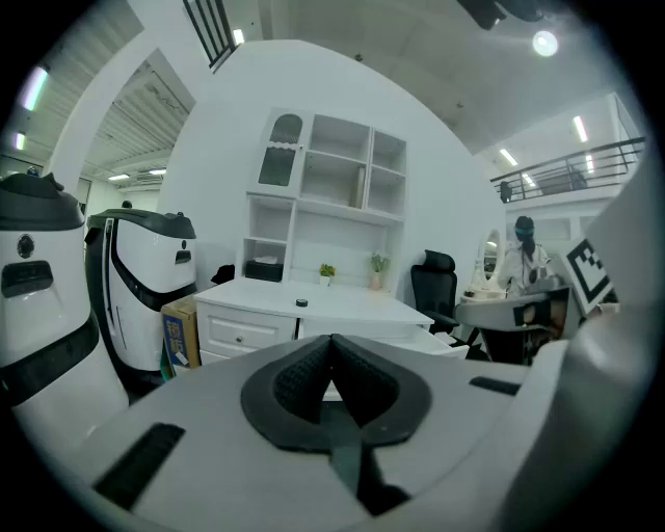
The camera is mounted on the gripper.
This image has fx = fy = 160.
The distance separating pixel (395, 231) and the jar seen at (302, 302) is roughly 82.3 cm.
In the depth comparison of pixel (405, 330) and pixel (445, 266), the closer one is pixel (405, 330).
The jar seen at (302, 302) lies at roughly 60.3 cm from the camera.
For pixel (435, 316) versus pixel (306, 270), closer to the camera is pixel (435, 316).
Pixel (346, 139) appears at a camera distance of 103.6 cm.
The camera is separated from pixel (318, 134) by 100.9 cm.
